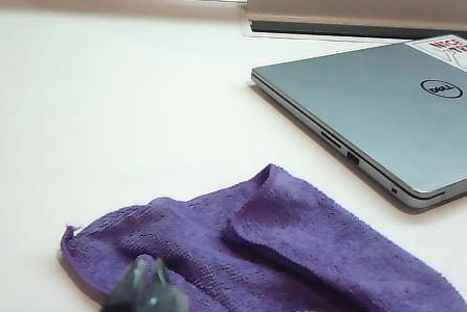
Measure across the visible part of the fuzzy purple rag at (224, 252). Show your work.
Actual size ≈ 21.6 cm
Endpoints: (63, 252), (408, 252)
Size in the image = 408 - 63 = 345 px
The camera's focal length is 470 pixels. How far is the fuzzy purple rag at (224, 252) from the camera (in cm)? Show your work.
Depth = focal length × actual size / size in the image = 470 × 21.6 / 345 = 29.4 cm
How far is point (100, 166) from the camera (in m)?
0.380
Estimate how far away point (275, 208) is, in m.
0.321
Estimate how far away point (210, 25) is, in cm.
68.3
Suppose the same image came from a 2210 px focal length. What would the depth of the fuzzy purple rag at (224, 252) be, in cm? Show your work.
Depth = focal length × actual size / size in the image = 2210 × 21.6 / 345 = 138.4 cm
